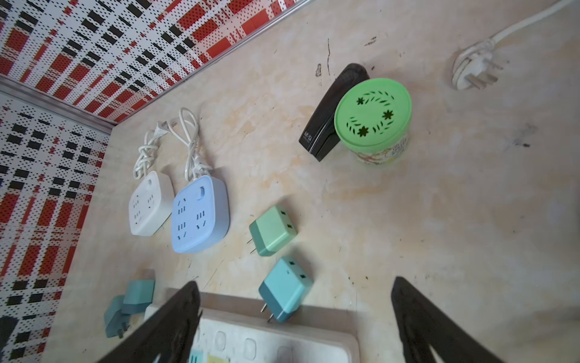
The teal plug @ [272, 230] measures 5.1 cm across.
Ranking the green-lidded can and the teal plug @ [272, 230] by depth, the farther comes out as the teal plug.
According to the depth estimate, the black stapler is 23.1 cm from the camera.
